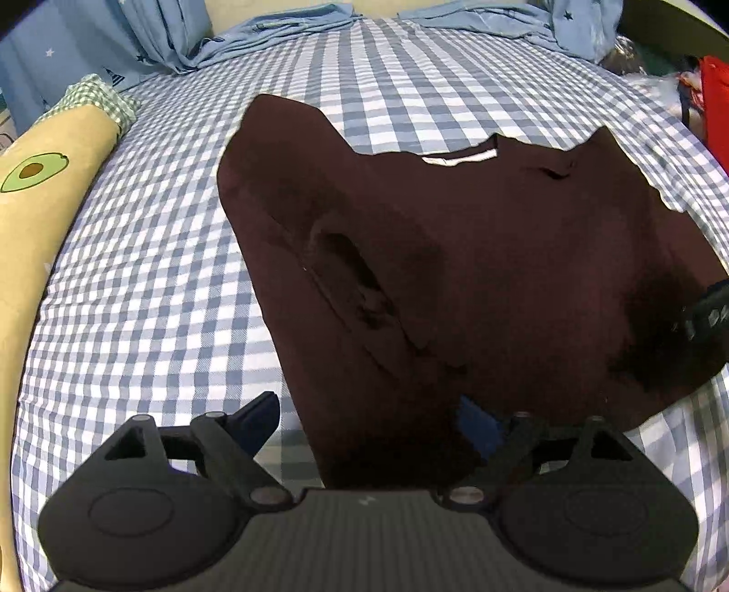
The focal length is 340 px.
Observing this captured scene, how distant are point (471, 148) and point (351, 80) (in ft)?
0.991

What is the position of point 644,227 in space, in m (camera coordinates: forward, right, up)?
(0.212, 0.237, 0.075)

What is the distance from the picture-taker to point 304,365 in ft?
0.680

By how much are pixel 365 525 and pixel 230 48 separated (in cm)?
115.0

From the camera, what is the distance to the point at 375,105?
0.438 metres

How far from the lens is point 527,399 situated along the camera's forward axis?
197 millimetres

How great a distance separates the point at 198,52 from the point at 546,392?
3.958 feet

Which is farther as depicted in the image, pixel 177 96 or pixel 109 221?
pixel 177 96

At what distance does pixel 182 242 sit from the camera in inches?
12.94

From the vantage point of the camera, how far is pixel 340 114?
429 mm

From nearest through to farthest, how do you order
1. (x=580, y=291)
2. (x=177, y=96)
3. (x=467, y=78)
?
(x=580, y=291), (x=467, y=78), (x=177, y=96)

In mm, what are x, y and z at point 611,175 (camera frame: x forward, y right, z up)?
(249, 240, 138)

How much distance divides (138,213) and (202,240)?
16.0 cm

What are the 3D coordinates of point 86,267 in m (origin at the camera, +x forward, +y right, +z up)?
(0.337, -0.380, 0.064)

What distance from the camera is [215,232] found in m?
0.329

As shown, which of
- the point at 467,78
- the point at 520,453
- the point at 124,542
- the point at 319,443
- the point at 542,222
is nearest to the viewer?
the point at 124,542

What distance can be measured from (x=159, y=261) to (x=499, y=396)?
352 mm

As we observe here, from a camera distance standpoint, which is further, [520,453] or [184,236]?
[184,236]

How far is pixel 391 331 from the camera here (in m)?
0.224

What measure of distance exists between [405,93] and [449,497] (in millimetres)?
560

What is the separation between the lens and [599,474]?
57 mm

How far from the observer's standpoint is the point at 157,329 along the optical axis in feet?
0.905

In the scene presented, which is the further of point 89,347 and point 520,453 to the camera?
point 89,347
